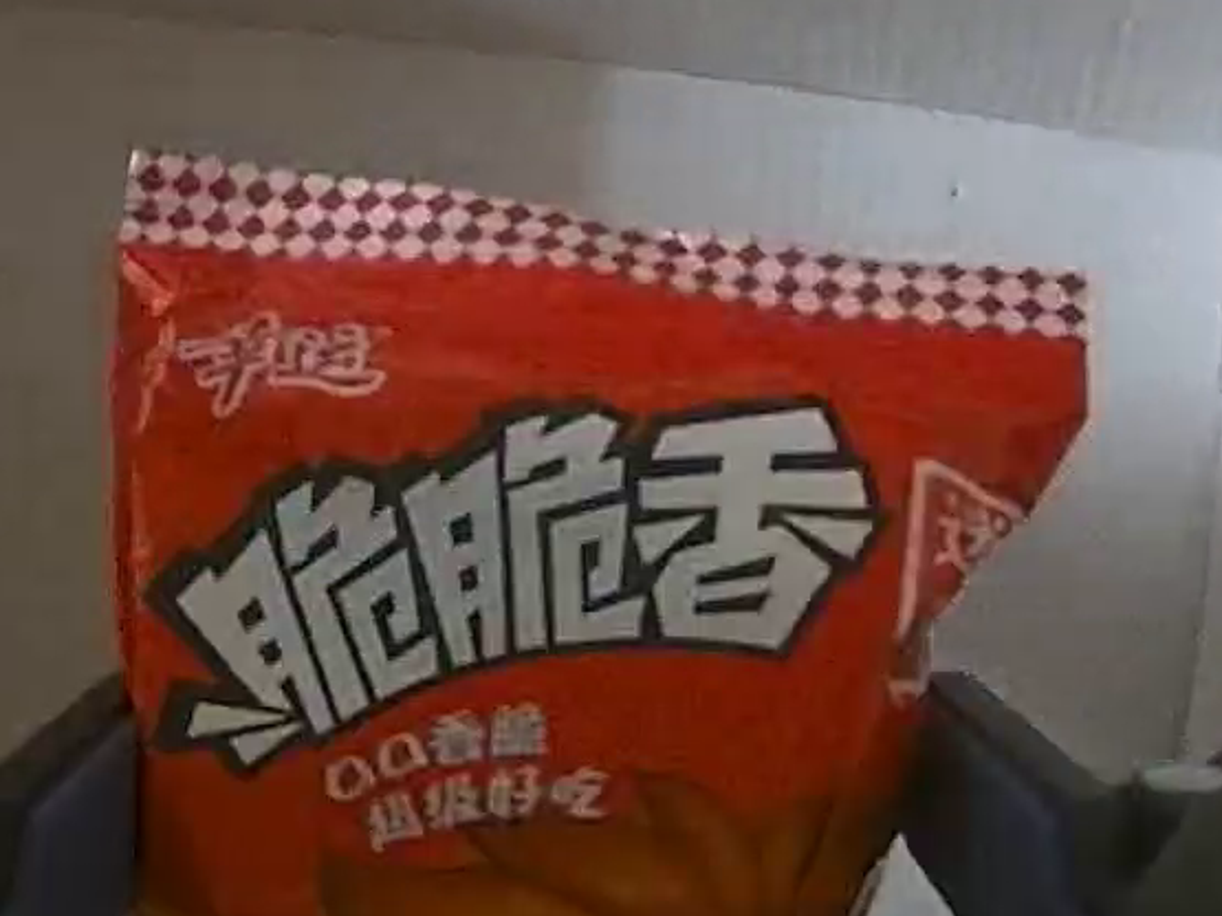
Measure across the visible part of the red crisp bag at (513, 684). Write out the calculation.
Real size ≈ 6.0 cm
Opposite edges: (122, 630), (907, 740)
Apparent size = √((907 - 122)² + (740 - 630)²) = 793 px
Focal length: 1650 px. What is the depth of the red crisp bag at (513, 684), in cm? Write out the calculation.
Depth = focal length × real size / apparent size = 1650 × 6.0 / 793 = 12.5 cm
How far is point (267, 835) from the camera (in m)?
0.120
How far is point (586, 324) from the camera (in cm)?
12.3
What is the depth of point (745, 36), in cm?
24.8
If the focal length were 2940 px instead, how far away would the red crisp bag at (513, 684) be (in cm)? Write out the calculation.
Depth = focal length × real size / apparent size = 2940 × 6.0 / 793 = 22.2 cm
